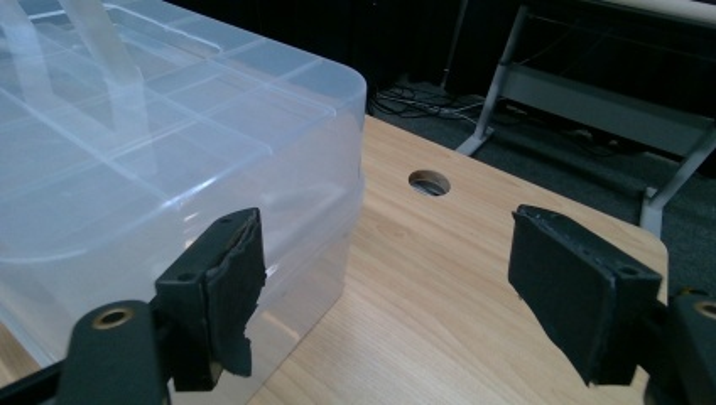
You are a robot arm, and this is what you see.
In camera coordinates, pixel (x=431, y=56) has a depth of 81.4 in.
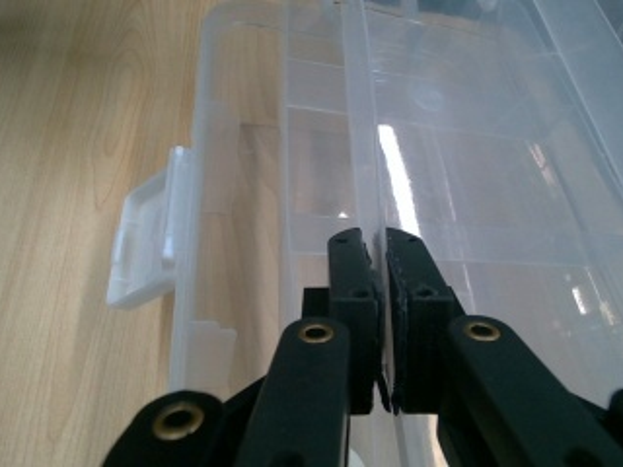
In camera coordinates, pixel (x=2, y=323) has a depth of 9.5 in.
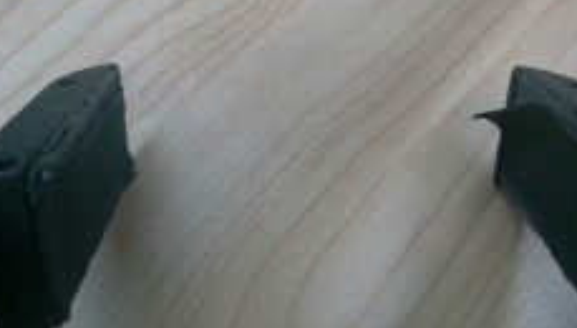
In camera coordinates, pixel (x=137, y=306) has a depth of 3.8 in.
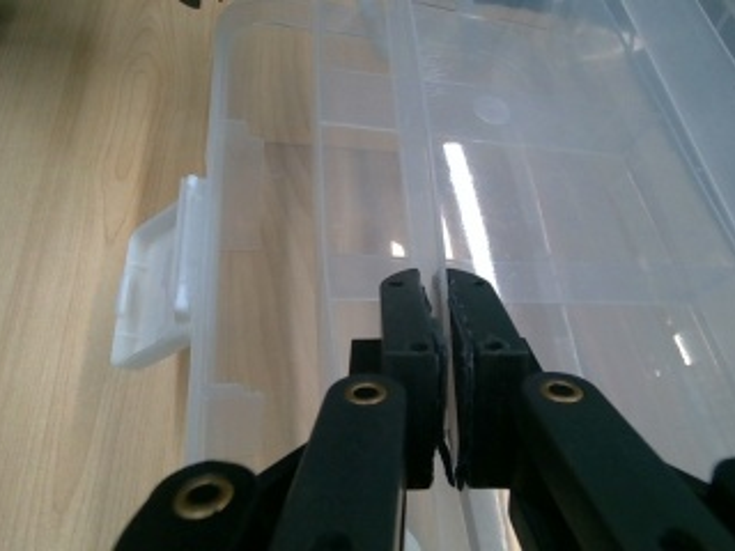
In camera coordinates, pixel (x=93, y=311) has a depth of 10.7 in.
